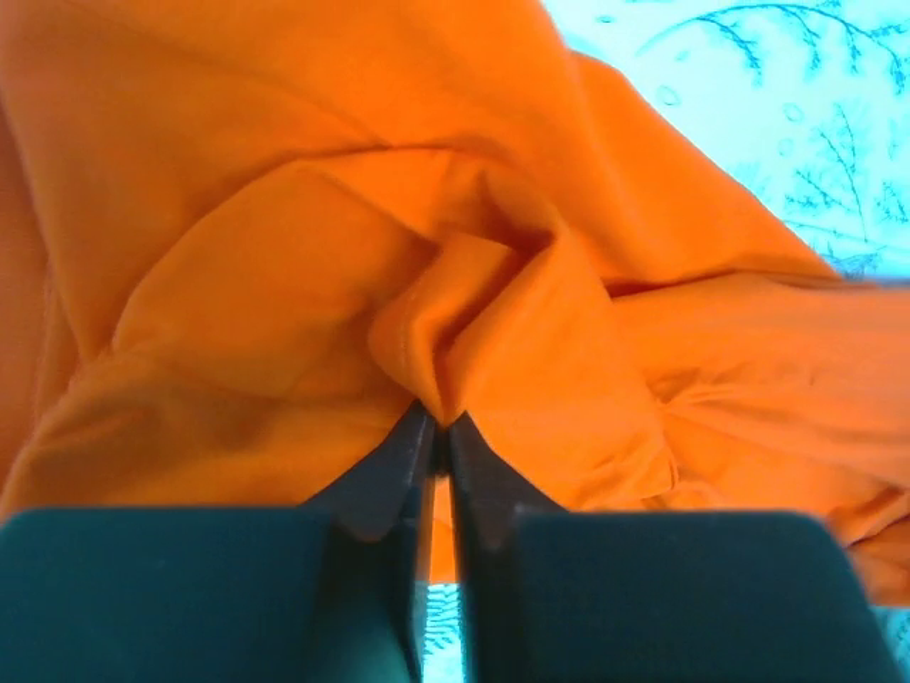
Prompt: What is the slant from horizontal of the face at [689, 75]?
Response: 0°

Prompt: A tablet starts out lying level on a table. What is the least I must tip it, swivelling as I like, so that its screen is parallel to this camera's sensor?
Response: 37°

